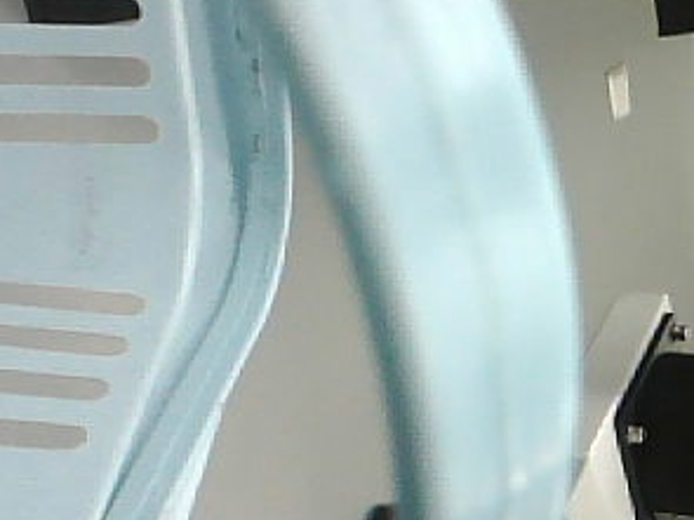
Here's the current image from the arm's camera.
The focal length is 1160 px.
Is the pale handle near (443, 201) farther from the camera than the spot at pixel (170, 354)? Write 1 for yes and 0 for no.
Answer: 0
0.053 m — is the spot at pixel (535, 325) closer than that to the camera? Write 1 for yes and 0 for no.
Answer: 0
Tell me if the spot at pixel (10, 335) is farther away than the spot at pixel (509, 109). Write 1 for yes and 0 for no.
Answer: 1
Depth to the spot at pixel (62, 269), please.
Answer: 0.310 m.
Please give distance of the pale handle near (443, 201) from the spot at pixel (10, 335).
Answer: 0.239 m.
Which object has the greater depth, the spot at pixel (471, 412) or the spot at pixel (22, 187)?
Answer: The spot at pixel (22, 187).
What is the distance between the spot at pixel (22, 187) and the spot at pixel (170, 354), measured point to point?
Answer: 0.067 m.
